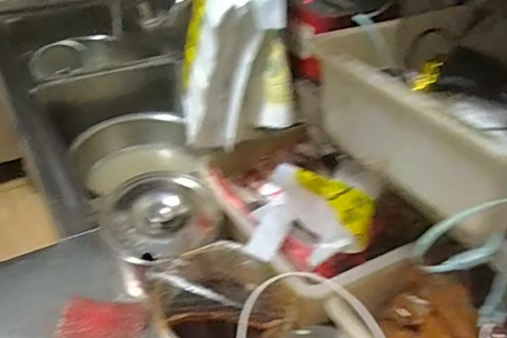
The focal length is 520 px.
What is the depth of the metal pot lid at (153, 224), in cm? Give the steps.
Opposite edges: (98, 219), (224, 219)
True span ≈ 19.1 cm
Apparent span = 224 - 98 = 126 px
Distance from the camera = focal length · true span / apparent span = 520 · 19.1 / 126 = 78.8 cm
